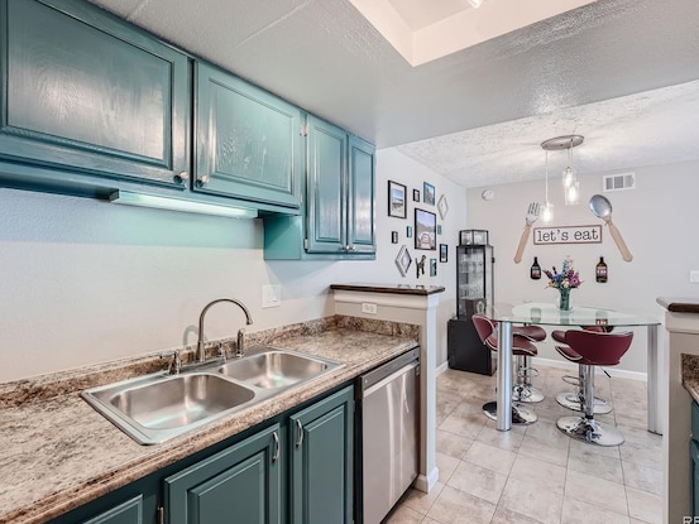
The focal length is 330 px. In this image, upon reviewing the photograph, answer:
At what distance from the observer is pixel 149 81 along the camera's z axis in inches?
48.4

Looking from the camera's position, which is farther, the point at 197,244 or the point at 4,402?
the point at 197,244

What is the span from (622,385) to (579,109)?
3144mm

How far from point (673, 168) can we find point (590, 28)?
3.72 metres

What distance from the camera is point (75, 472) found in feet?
2.59

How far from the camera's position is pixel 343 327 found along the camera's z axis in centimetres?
238

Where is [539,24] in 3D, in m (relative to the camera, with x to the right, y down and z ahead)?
(0.68, -0.84, 1.17)

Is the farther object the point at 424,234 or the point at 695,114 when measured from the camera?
the point at 424,234

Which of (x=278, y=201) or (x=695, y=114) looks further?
(x=695, y=114)

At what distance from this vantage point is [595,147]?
10.3 ft

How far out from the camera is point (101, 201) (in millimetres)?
1358

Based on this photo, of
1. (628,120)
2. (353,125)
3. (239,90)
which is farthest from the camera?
(628,120)

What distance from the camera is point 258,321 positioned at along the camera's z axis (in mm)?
1960

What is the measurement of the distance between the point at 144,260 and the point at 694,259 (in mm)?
5124

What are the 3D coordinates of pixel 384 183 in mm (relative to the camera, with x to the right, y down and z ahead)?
(340, -741, 3157)

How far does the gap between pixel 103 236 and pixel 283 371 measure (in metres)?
1.01

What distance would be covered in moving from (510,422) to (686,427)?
61.2 inches

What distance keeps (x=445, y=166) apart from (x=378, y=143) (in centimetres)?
171

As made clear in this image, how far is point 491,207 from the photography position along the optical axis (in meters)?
4.73

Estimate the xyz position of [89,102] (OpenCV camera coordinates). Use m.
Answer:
(-0.82, -0.50, 1.09)

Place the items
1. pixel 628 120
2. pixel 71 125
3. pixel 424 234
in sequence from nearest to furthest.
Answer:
pixel 71 125
pixel 628 120
pixel 424 234

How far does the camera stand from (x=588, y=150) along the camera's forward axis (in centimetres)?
326

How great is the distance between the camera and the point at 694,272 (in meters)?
3.55
